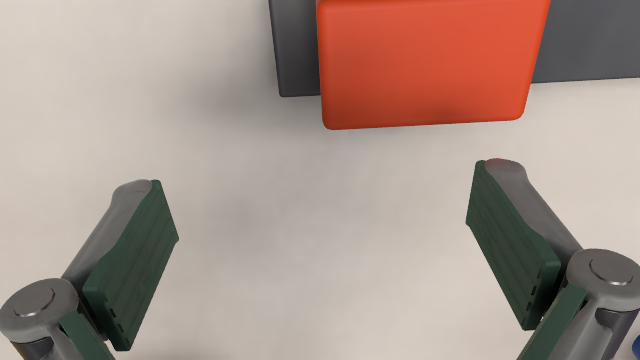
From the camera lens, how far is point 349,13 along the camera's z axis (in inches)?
5.59

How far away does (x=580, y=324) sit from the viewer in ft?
0.26

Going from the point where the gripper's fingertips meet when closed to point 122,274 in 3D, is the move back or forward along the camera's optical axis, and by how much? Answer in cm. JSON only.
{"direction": "back", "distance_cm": 3.2}

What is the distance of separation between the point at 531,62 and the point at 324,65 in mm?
75

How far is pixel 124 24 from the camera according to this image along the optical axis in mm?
190

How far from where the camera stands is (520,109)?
16.3 centimetres

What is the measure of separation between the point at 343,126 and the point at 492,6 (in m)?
0.07

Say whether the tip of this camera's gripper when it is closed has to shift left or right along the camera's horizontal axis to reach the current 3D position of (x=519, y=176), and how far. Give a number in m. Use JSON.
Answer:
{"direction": "right", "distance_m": 0.057}

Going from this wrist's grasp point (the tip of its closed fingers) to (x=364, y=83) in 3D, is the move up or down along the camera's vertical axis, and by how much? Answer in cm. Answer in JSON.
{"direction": "up", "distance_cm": 4.2}

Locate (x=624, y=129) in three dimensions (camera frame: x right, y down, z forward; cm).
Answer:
(16.2, -2.7, 22.4)

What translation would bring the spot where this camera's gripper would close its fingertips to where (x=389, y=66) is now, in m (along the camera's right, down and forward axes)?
(0.025, -0.047, 0.016)

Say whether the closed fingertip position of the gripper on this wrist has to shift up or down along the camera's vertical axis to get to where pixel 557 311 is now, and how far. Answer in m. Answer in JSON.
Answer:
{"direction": "down", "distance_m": 0.019}

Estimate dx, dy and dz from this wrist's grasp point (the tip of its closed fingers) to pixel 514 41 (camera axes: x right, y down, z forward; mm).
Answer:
(69, -55, 12)

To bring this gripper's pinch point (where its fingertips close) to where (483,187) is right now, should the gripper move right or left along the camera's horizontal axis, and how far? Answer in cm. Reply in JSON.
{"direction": "right", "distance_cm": 4.8}

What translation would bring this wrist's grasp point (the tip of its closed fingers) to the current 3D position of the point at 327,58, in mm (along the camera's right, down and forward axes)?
(3, -50, 15)

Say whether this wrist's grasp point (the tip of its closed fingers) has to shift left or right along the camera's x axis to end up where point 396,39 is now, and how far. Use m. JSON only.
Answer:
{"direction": "right", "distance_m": 0.027}

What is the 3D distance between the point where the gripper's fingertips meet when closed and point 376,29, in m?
0.06

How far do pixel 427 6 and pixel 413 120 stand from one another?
42mm

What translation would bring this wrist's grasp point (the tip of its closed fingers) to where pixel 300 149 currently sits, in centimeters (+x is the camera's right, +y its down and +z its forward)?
(-1.0, -2.3, 9.2)

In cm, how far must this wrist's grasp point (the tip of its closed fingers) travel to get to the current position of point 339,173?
10.2
